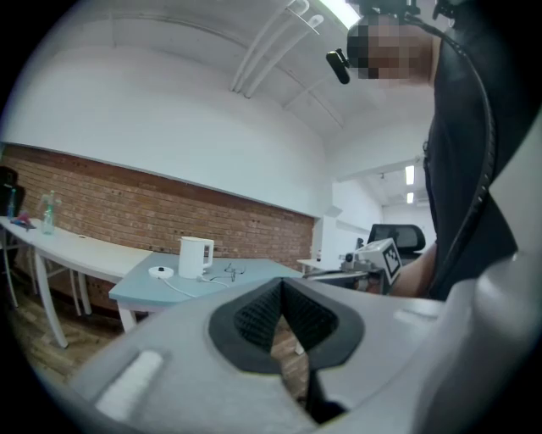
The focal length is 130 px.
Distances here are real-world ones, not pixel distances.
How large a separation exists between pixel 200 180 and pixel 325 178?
6.281 ft

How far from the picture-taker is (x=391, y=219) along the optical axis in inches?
186.67

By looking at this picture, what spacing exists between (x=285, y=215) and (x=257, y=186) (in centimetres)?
63.0

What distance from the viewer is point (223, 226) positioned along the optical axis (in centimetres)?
127.7

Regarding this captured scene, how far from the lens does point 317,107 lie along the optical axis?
1.653 m

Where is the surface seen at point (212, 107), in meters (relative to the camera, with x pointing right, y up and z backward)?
(-0.680, 1.194, -1.081)

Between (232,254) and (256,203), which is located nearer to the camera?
(232,254)

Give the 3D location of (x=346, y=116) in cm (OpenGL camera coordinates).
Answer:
(135.8, 184.8, -185.0)

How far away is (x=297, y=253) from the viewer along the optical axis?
188.9 cm

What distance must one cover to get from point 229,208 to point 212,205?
0.594 feet

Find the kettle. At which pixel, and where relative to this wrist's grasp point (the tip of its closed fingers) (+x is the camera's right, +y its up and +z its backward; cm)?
(196, 258), offset (-45.3, -19.3, -52.7)

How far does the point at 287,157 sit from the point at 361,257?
171.7 cm

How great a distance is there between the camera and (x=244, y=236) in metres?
1.405

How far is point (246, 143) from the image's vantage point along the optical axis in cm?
132.6

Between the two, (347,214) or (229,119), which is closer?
(229,119)

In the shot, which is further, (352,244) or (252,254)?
(352,244)

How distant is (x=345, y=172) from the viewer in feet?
6.214

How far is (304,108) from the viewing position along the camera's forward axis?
171.5 centimetres
